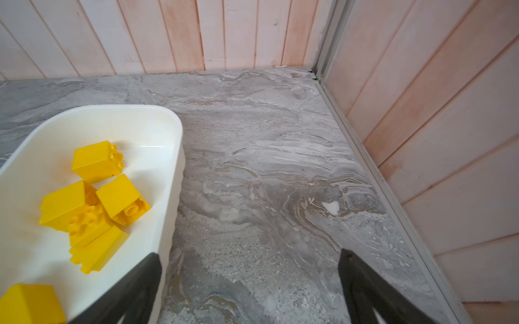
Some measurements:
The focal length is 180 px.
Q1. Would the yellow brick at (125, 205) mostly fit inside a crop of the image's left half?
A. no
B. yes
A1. B

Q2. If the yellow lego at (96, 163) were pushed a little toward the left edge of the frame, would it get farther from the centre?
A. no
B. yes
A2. B

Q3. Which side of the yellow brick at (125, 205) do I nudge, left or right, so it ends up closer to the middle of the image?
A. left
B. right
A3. A

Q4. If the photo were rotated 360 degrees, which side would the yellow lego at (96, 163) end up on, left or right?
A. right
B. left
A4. B

